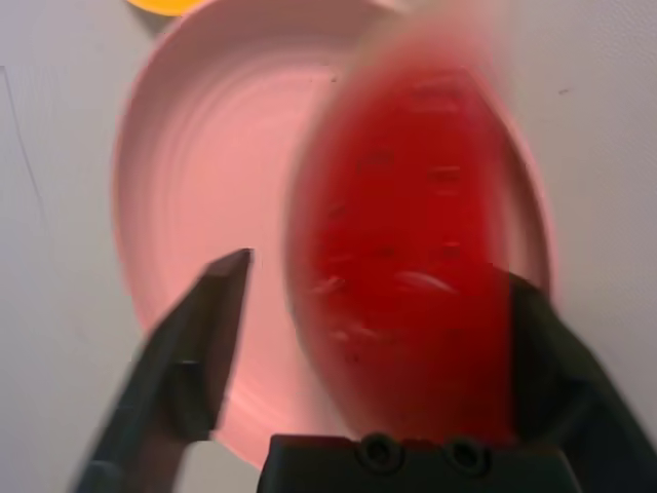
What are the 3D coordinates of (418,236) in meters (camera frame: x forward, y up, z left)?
(0.106, 0.003, -0.023)

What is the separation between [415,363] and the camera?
0.113m

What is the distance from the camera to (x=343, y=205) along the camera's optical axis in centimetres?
11.3

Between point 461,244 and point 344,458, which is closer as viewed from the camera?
point 344,458

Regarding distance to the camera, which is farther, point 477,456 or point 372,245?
point 372,245

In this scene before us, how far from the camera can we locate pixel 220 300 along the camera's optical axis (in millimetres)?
97

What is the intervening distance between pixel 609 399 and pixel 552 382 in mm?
11

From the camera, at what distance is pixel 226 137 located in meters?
0.187

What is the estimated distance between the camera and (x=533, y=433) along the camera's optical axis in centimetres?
9.0

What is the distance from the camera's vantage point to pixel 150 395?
0.235ft

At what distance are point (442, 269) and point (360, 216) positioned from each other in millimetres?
26

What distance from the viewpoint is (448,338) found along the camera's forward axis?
0.108m

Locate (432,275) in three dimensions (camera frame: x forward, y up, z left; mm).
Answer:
(107, -7, -27)

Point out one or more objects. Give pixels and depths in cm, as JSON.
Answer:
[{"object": "red watermelon wedge", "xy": [411, 258], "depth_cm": 10.8}]

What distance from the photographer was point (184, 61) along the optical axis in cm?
17.0

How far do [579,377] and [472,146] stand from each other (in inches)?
2.29

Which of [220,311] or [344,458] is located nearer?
[344,458]

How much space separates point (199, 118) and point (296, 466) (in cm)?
16.8
